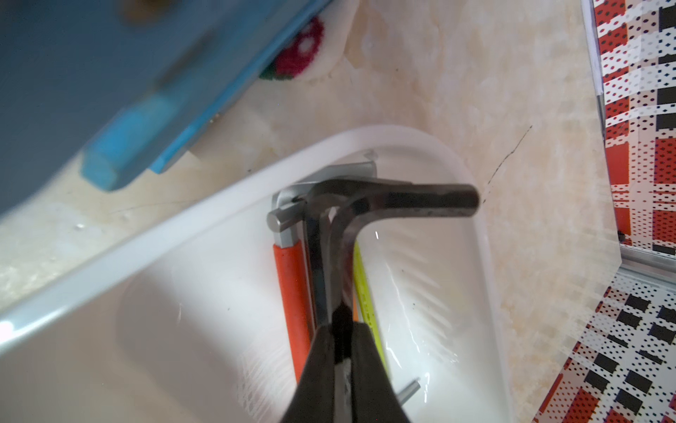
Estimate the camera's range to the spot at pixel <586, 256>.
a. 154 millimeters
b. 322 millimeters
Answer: b
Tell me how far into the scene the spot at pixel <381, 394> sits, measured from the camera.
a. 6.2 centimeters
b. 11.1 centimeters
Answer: a
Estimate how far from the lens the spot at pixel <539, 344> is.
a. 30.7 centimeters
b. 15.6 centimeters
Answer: a
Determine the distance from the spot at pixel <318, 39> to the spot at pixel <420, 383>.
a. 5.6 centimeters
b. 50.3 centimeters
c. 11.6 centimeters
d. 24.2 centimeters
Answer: d
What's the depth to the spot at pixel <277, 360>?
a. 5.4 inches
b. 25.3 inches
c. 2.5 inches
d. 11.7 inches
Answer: a
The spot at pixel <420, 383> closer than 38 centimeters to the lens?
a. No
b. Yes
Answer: b
